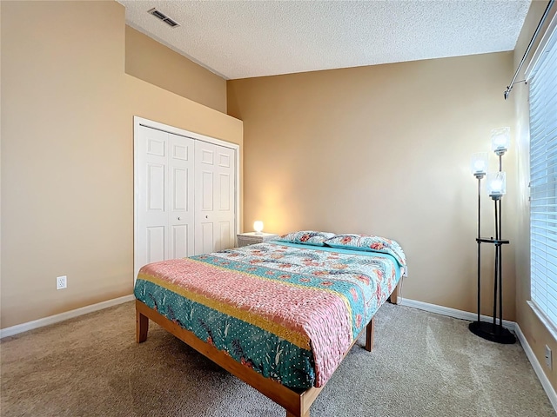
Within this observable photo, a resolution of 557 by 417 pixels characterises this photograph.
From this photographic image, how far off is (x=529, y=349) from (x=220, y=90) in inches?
193

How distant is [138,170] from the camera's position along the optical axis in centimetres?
301

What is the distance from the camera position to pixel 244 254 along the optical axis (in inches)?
96.5

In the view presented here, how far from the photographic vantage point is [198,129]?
12.0 feet

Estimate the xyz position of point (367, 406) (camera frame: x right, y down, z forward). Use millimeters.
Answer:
(496, 1101, 1429)

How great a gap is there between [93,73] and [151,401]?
297cm

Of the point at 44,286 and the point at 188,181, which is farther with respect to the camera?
the point at 188,181

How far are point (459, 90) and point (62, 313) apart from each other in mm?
4525

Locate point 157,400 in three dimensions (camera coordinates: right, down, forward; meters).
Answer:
(-0.67, 1.08, 1.44)

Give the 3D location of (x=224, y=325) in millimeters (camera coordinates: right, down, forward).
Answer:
(-276, 593, 1303)

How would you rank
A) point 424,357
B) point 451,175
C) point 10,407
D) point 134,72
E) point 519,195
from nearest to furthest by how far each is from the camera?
point 10,407
point 424,357
point 519,195
point 451,175
point 134,72

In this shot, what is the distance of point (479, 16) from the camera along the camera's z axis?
2.19m

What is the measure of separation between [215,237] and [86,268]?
171 centimetres

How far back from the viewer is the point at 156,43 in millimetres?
3506

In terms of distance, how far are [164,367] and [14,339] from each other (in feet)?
4.56

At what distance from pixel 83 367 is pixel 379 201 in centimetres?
312

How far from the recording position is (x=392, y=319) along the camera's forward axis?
2551 millimetres

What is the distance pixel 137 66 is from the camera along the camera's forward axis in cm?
333

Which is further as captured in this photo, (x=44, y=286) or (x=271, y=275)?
(x=44, y=286)

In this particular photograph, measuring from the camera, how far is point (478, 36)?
240cm

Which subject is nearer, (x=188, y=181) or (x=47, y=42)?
(x=47, y=42)

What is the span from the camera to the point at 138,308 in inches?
77.9

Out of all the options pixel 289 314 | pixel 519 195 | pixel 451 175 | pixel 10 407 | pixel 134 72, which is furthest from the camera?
pixel 134 72
